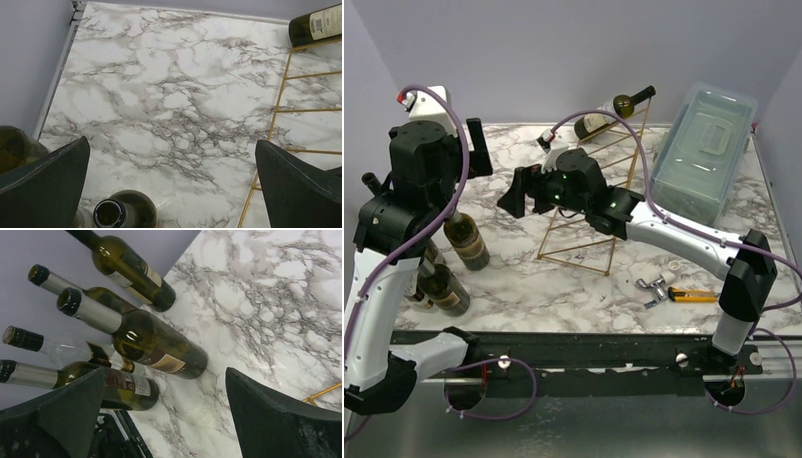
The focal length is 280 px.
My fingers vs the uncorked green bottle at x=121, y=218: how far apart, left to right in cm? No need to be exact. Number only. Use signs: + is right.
-5
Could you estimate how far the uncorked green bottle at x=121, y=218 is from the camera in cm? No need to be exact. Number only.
25
